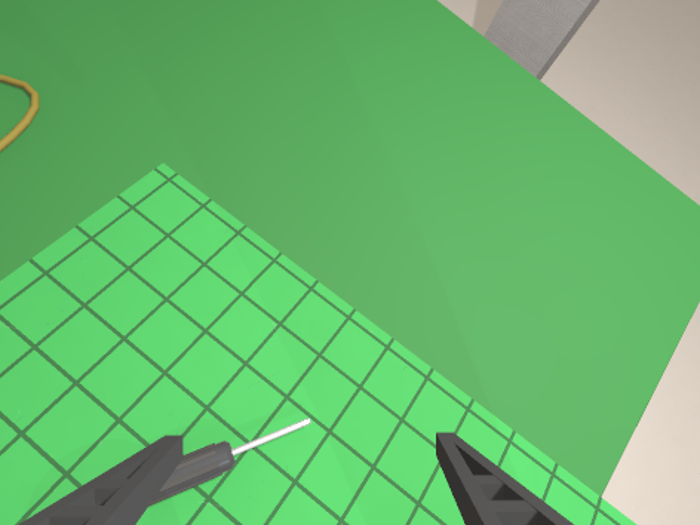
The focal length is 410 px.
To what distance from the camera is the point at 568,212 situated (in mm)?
479

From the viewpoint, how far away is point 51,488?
0.887ft

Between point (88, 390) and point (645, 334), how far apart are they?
52.0cm

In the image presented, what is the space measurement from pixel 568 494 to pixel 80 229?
0.472m

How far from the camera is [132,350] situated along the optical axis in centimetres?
31.8

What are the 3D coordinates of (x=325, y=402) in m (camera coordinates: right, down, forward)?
(-0.020, 0.114, 0.330)

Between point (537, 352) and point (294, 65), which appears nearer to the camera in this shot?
point (537, 352)

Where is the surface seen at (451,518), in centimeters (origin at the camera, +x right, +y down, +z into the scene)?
(7.8, 19.8, 31.2)

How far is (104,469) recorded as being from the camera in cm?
28.1

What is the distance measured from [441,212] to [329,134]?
0.498ft

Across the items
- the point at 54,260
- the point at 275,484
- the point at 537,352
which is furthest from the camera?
the point at 537,352

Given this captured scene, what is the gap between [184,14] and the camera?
19.41 inches

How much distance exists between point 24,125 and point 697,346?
214.4 centimetres

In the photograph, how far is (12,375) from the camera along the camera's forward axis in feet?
0.964

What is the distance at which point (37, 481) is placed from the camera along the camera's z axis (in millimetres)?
271

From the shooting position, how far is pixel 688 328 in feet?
5.416

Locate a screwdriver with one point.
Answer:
[212, 463]

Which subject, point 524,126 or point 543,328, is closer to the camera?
point 543,328
